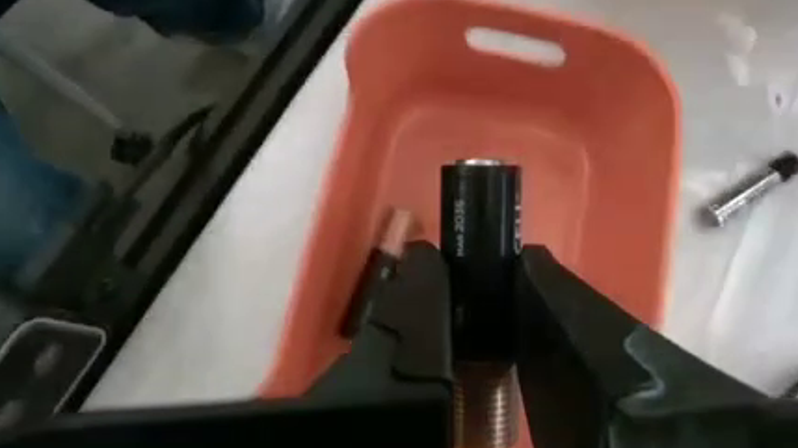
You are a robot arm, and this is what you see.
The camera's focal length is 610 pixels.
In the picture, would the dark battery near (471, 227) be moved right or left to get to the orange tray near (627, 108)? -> right
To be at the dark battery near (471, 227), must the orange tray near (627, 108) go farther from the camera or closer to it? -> closer
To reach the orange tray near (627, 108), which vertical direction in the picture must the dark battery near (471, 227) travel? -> up
